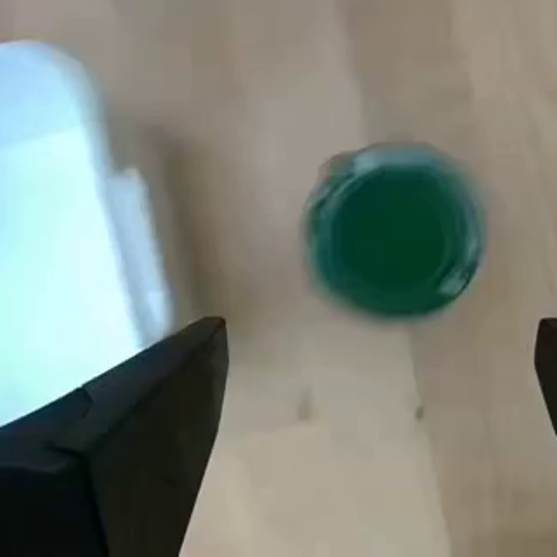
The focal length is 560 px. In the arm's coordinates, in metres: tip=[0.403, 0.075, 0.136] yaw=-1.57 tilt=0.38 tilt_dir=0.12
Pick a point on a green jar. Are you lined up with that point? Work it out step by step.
Green jar: pixel (393, 231)
Where the gripper would land: (381, 330)
Gap right in the picture ≈ 0.003 m
Gap up in the picture ≈ 0.024 m
Picture right, in the arm's axes = (cos(yaw), sin(yaw)) = (cos(-1.57), sin(-1.57)) = (0.001, -1.000)
Picture up, in the arm's axes = (-sin(yaw), cos(yaw)) = (1.000, 0.001)
Move = gap right × picture right + gap up × picture up = 0.003 × (0.001, -1.000) + 0.024 × (1.000, 0.001) = (0.024, -0.003) m
New position = tip + move = (0.403, 0.075) + (0.024, -0.003) = (0.427, 0.072) m
Length of the move = √(0.024² + (-0.003)²) = 0.024 m
Lined up (within 0.02 m)? 0.024 ≥ 0.02, so no
